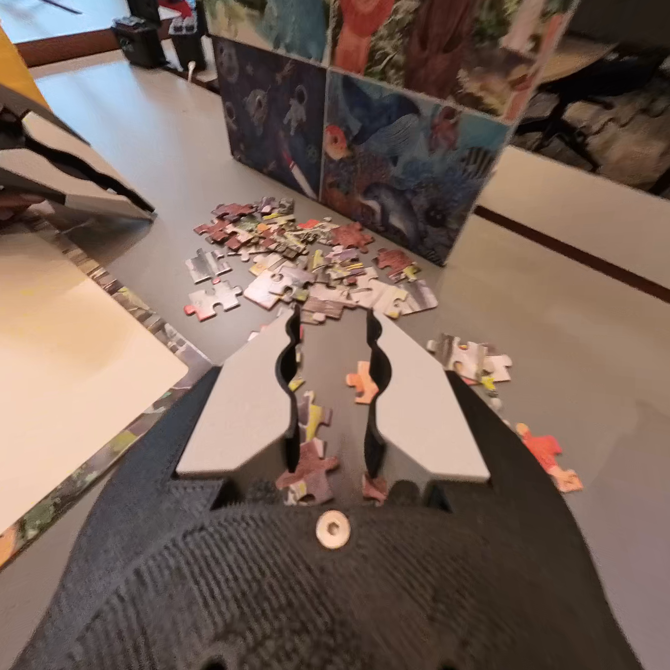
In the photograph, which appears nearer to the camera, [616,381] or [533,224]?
[616,381]

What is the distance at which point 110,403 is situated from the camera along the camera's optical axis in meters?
0.18

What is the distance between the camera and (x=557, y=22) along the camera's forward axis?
0.14 metres

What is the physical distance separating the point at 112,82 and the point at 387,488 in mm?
745

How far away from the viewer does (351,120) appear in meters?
0.24

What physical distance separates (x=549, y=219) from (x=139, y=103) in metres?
0.61

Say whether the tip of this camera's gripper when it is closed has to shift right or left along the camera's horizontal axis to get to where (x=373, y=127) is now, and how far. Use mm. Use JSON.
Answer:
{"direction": "right", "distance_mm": 32}

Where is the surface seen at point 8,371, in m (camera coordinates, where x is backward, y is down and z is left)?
(-0.196, 0.025, 0.228)

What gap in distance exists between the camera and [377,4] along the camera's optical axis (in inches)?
7.20

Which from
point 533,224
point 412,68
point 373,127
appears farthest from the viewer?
point 533,224

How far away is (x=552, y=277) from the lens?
0.837 feet

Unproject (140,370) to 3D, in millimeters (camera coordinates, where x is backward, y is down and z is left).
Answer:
(-199, 25, 138)

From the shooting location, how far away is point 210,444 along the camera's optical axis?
68mm

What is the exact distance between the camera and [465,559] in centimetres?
4.6

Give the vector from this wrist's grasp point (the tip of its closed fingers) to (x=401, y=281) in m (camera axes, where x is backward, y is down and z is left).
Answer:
(-0.097, -0.033, -0.059)

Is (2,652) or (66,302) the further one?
(66,302)

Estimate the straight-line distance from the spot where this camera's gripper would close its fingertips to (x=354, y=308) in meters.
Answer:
0.08

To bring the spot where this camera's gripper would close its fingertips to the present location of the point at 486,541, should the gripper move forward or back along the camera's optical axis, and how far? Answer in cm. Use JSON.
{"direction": "back", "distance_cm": 10.4}

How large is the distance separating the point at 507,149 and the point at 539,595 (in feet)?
1.62

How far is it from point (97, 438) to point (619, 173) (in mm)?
2540

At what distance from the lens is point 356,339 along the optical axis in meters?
0.22

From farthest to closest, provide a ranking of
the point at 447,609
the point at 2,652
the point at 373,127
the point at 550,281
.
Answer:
the point at 550,281 → the point at 373,127 → the point at 2,652 → the point at 447,609

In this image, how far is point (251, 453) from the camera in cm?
6.7

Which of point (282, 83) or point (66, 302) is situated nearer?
point (66, 302)

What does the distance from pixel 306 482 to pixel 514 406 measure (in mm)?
145

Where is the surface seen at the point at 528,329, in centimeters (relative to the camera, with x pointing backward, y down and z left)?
(-22.3, -0.5, -15.4)

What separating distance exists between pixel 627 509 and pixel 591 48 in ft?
0.89
